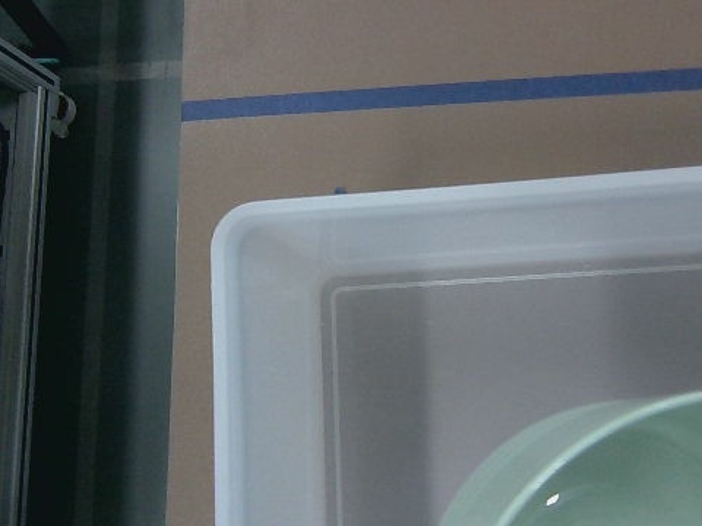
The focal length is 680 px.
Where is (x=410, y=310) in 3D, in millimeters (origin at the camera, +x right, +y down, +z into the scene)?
(26, 21, 298)

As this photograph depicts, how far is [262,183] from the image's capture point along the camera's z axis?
320 mm

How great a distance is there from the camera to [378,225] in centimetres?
22.9

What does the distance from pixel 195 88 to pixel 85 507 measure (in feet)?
3.495

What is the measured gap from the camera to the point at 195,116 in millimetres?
332

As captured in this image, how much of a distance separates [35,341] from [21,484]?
238 mm

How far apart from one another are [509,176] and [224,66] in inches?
5.78

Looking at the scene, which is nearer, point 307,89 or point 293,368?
point 293,368

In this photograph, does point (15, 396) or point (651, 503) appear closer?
point (651, 503)

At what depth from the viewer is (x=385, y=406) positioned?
0.294 m

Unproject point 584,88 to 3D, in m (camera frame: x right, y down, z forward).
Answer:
(0.103, -0.077, 0.299)

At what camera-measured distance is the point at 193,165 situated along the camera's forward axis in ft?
1.075

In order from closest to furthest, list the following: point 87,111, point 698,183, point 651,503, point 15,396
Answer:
point 698,183, point 651,503, point 15,396, point 87,111

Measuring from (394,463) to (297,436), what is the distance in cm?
4.3

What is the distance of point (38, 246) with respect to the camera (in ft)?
3.988

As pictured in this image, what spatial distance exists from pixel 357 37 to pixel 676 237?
0.554ft

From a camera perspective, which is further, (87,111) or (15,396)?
(87,111)

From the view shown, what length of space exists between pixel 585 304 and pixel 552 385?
1.45 inches

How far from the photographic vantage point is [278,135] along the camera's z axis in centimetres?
32.2

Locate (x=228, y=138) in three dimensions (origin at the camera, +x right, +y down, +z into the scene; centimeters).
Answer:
(-5.8, -5.9, 32.7)

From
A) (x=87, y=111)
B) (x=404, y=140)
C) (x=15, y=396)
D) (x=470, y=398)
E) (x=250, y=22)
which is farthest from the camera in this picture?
(x=87, y=111)

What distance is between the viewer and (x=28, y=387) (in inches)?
45.99

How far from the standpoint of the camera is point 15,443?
1.135m
